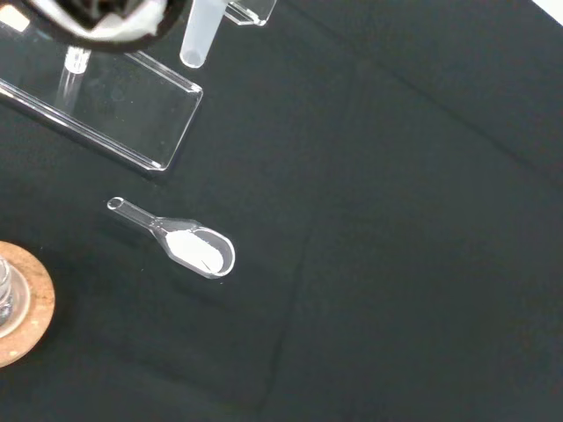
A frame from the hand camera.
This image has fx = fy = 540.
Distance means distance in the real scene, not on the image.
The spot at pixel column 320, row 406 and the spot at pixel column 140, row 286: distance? 0.180 metres
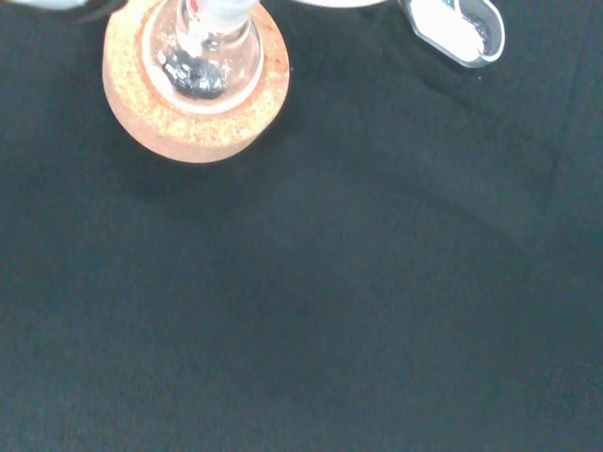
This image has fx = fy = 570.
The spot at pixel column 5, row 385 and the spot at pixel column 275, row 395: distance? 0.114 metres
